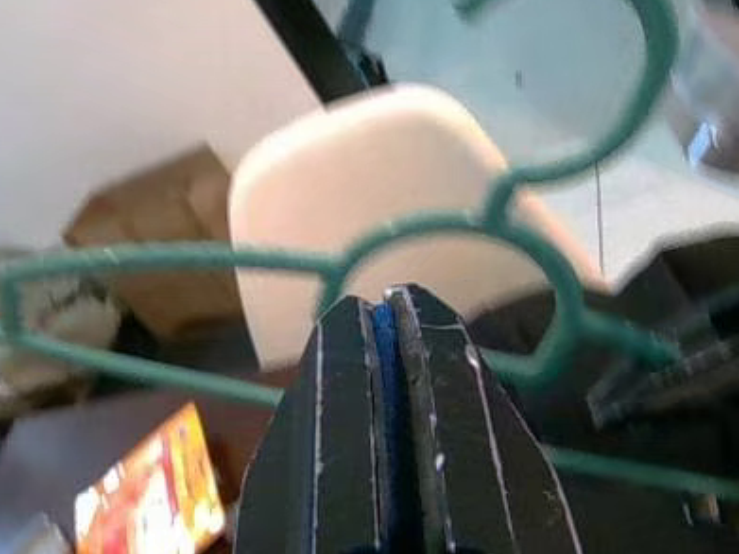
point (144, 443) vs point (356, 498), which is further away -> point (144, 443)
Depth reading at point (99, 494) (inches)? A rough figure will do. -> about 26 inches
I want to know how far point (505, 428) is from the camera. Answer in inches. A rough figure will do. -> about 3 inches
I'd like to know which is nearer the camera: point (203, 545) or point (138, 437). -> point (203, 545)
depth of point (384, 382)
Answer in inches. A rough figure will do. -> about 4 inches
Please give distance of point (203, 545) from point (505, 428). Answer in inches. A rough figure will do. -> about 20 inches
